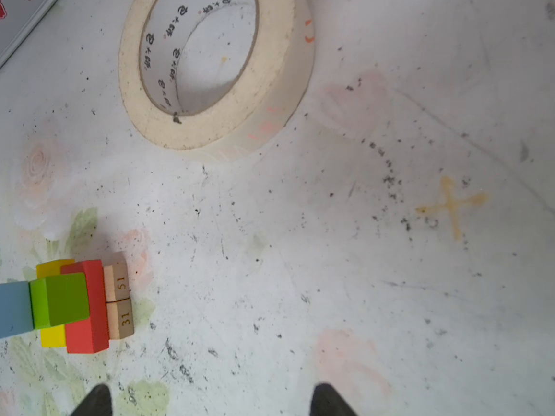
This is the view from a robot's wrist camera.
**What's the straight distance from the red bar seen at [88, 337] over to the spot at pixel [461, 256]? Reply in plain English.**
Around 22 centimeters, point to point.

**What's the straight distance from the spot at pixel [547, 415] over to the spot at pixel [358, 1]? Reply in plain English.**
Around 19 centimeters, point to point.

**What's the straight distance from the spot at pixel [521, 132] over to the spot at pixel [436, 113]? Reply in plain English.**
Around 3 centimeters, point to point.

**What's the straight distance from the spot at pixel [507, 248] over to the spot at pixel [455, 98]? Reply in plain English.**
Around 6 centimeters, point to point.

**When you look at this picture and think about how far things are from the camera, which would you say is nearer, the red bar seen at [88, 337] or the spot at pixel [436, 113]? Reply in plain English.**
The nearer one is the spot at pixel [436, 113].

